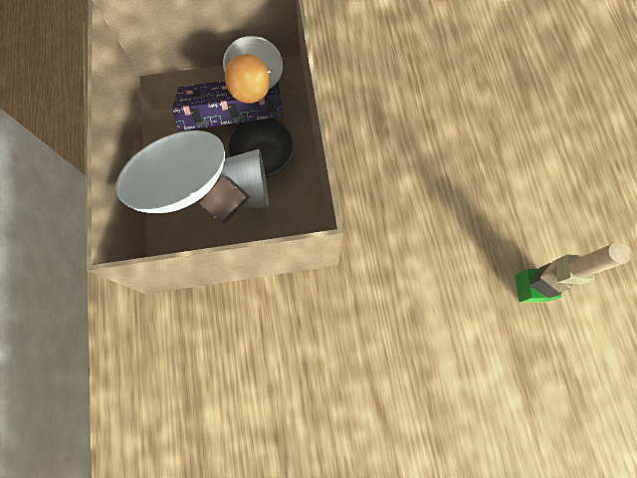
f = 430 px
Query: which is nearer, the box at 221,107 or the cylinder at 600,260
Return JSON.
Result: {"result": "cylinder"}
Query: What is the distance between the camera and the block at 224,199? Report lengths in cm. Round it. Return JSON.
Result: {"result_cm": 55}
Query: Tell me the distance from the viewpoint to the bowl at 265,139. Report lengths in cm. Round it. Return JSON.
Result: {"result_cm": 73}
Query: how far between the cylinder at 600,260 and the box at 221,107
Report lengths in cm. Round it. Return JSON.
Result: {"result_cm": 55}
Query: the depth at the spot at 221,371? Report lengths in cm. Round it. Return JSON.
Result: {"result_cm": 63}
Query: What's the distance to the spot at 216,16 from the camera position? Report lengths in cm. Round it. Return JSON.
Result: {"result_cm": 67}
